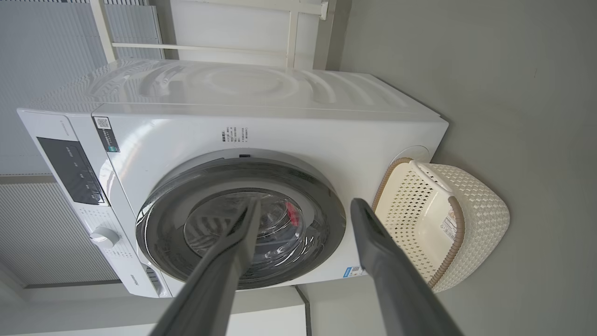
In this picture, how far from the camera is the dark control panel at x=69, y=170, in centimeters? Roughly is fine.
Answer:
Approx. 42cm
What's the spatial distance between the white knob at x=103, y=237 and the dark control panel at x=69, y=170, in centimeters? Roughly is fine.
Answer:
Approx. 18cm
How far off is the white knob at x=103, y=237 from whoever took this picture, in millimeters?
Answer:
Approx. 519mm
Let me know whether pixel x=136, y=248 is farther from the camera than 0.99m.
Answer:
No
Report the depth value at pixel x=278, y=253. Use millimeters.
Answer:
Approx. 700mm
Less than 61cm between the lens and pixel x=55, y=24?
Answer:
No
